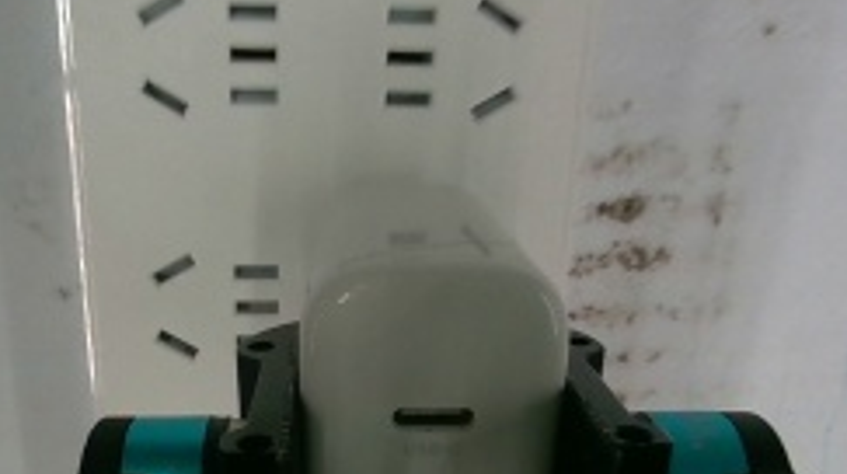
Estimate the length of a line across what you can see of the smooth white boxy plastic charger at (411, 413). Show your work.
True size: about 2.9 cm
Endpoints: (308, 413), (555, 413)
Apparent size = 555 - 308 = 247 px
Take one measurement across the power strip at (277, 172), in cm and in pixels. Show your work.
True size: about 8.5 cm
Endpoints: (78, 172), (576, 172)
Apparent size = 576 - 78 = 498 px
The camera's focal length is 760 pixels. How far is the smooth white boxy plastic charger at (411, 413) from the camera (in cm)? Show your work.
Distance from the camera = focal length * true size / apparent size = 760 * 2.9 / 247 = 8.9 cm
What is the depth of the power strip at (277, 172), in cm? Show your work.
Distance from the camera = focal length * true size / apparent size = 760 * 8.5 / 498 = 13.0 cm
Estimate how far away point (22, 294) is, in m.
0.161
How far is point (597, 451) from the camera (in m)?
0.081
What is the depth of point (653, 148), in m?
0.159
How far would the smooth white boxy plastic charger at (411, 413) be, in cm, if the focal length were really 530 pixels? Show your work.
Distance from the camera = focal length * true size / apparent size = 530 * 2.9 / 247 = 6.2 cm
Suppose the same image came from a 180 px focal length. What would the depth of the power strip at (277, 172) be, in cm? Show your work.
Distance from the camera = focal length * true size / apparent size = 180 * 8.5 / 498 = 3.1 cm
